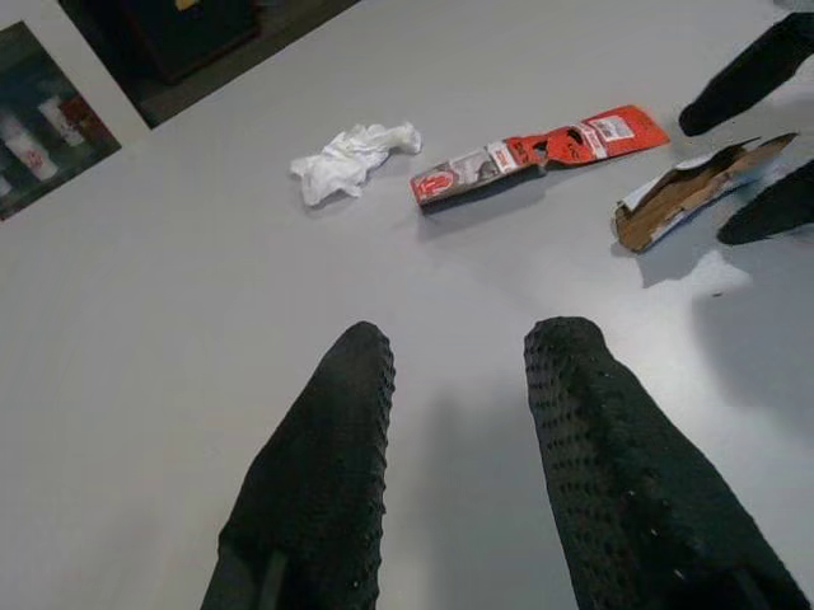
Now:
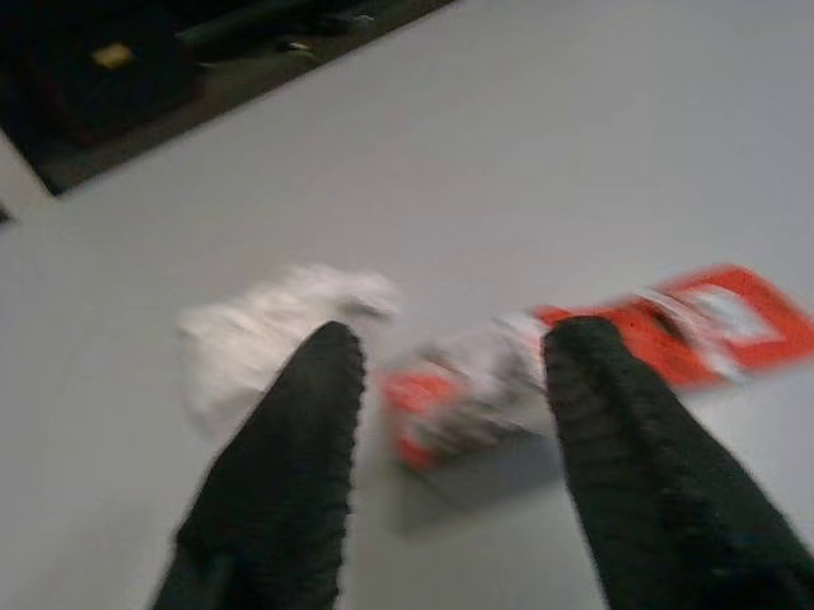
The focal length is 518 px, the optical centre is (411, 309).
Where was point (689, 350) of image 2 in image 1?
[584, 147]
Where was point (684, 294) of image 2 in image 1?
[594, 121]
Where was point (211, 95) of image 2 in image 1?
[270, 32]
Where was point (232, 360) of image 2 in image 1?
[327, 177]
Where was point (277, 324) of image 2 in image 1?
[355, 155]
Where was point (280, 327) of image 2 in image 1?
[356, 156]
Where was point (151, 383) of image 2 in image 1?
[279, 199]
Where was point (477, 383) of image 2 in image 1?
[469, 178]
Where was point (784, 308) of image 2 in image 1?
[647, 122]
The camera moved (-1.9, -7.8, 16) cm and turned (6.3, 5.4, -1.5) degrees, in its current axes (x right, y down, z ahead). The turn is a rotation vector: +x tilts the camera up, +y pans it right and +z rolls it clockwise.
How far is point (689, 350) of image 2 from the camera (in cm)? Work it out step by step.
In image 1: (584, 147)
Lens distortion: small
Without the rotation = (584, 147) rotated by (-6.3, -5.4, 1.5) degrees = (531, 215)
Shift in x = 531 - 689 = -158 px
Pixels from centre = 531 - 411 = 120 px
Depth = (focal length * move right - pixels from centre * move ahead) / shift = (518 * (-1.9) - 120 * 16) / (-158) = (-984.2 - 1920) / (-158) = -2904.2 / (-158) = 18.4 cm
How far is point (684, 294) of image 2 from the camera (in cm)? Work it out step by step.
In image 1: (594, 121)
Lens distortion: small
Without the rotation = (594, 121) rotated by (-6.3, -5.4, 1.5) degrees = (540, 191)
Shift in x = 540 - 684 = -144 px
Pixels from centre = 540 - 411 = 129 px
Depth = (focal length * move right - pixels from centre * move ahead) / shift = (518 * (-1.9) - 129 * 16) / (-144) = (-984.2 - 2064) / (-144) = -3048.2 / (-144) = 21.2 cm
